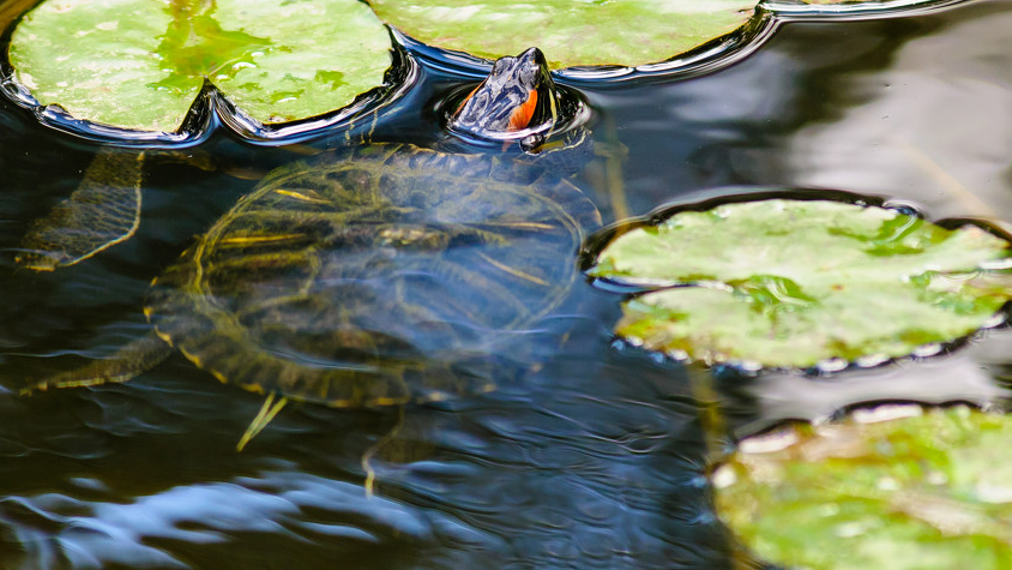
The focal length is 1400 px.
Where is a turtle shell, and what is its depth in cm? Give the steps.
Position in the image: (375, 275)
Edge pixels: (146, 313), (591, 223)
Apparent span = √((591 - 146)² + (313 - 223)²) = 454 px
Actual span ≈ 17.0 cm
Distance from the camera = focal length · actual span / apparent span = 1400 · 17.0 / 454 = 52.4 cm
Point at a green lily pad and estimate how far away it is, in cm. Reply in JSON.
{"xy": [806, 285], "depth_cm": 49.0}
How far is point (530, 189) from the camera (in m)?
0.556
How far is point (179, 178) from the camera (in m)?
0.566
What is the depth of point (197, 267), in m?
0.529
